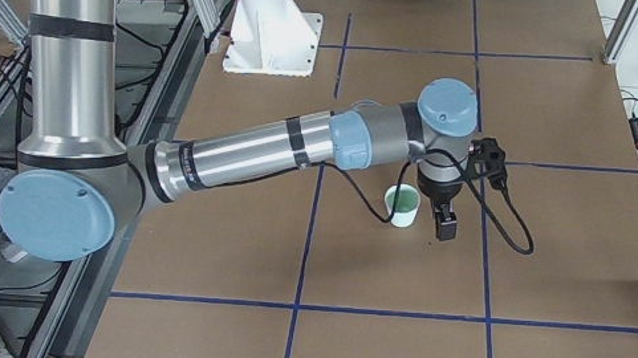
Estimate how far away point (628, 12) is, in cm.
128.3
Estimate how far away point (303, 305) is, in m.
1.03
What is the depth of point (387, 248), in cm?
110.1
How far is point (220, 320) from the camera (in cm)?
100.8
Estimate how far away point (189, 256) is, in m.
1.09
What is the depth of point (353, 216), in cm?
114.8
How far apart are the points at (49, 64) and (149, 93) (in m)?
1.99
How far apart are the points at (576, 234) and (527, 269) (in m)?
0.15
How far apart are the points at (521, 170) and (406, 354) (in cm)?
53.8
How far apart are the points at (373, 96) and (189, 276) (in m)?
0.66
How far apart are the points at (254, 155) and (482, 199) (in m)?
0.62
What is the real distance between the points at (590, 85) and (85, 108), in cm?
125.3
